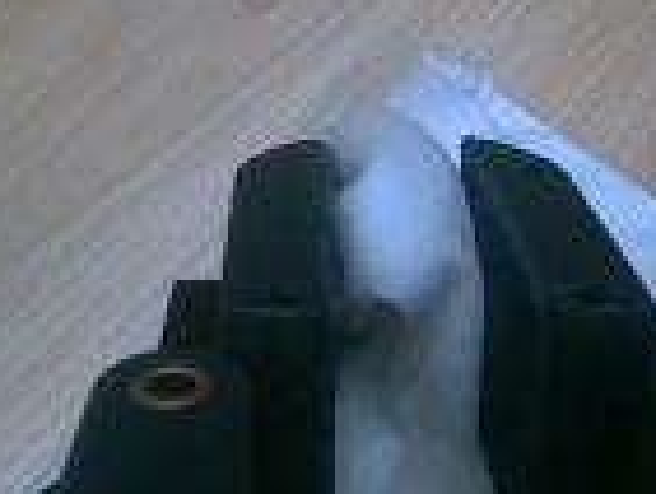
**Question:** Estimate the distance between the camera and the spot at 597,477. Give it in cm. A rough figure will do. Format: JSON
**Answer:** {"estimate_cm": 8}

**Question:** Estimate the distance between the camera and the spot at 365,100. Give it in cm. A rough figure will do. Format: JSON
**Answer:** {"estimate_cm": 21}

**Question:** Estimate the distance between the camera and the spot at 607,272. Give it in cm. A rough figure will do. Format: JSON
**Answer:** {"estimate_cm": 8}

**Question:** Estimate the distance between the camera and the spot at 216,449. Give it in cm. A rough figure will do. Format: JSON
**Answer:** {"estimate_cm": 7}

**Question:** Estimate the distance between the camera and the spot at 486,221. Give it in cm. A rough figure will do. Format: JSON
**Answer:** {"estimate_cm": 10}

**Question:** Estimate the distance between the camera and the spot at 602,142. Give it in cm. A rough figure will do. Format: JSON
**Answer:** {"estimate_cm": 21}

